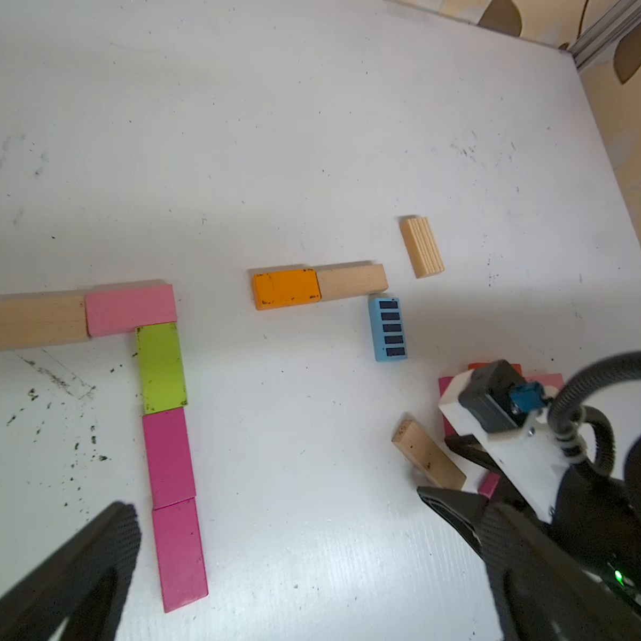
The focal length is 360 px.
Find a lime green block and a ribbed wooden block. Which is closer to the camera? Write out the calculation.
Lime green block: at (160, 367), depth ~ 26.2 cm
Ribbed wooden block: at (422, 247), depth ~ 37.7 cm
Compare the depths: 26.2 < 37.7
Answer: lime green block
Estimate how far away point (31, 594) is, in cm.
6.4
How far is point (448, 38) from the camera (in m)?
0.511
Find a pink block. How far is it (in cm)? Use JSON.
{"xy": [131, 311], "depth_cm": 26.3}
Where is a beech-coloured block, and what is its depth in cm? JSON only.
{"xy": [34, 321], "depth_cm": 24.1}
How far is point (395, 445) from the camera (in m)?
0.327
